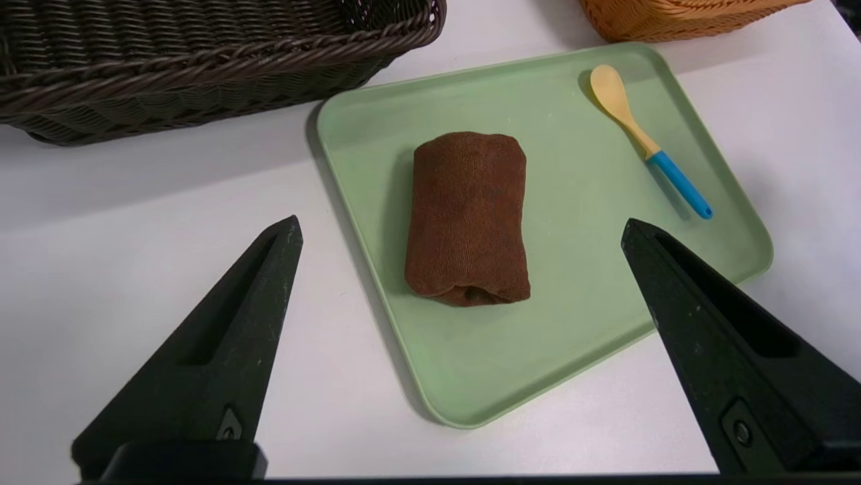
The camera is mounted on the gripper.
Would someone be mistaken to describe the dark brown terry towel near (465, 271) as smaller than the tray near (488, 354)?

no

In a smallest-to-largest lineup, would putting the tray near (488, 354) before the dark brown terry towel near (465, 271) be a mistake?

yes

